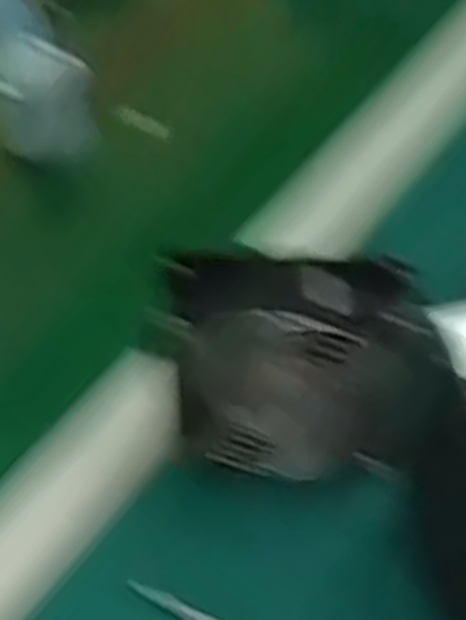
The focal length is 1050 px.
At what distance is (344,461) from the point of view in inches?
20.26

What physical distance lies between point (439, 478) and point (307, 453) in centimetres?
6.6

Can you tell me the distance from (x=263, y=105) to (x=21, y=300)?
0.453 m

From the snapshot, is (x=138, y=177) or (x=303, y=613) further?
(x=138, y=177)

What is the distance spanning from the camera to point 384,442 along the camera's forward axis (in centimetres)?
50.1

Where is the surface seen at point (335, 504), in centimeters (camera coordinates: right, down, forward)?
(5.2, 9.8, 51.8)

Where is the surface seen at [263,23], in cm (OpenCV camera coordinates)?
(2.9, -27.0, 103.6)

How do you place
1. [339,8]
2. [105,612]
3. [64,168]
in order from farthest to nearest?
1. [339,8]
2. [64,168]
3. [105,612]

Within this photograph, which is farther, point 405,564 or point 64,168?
point 64,168

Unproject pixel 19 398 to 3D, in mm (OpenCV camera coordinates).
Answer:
(-158, 66, 774)

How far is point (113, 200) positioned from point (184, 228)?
54mm

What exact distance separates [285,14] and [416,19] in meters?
0.124

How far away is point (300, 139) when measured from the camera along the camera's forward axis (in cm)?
114.8

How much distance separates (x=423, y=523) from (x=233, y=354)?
126 mm

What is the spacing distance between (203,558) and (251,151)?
72.5cm

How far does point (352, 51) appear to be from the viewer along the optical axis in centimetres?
103.5

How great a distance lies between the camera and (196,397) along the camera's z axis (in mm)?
511

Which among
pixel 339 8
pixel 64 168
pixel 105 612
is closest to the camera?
pixel 105 612

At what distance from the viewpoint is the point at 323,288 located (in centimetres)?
48.1

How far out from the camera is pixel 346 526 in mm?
512

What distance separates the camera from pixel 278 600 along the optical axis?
486 millimetres

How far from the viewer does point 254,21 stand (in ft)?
3.401

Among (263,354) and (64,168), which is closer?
(263,354)
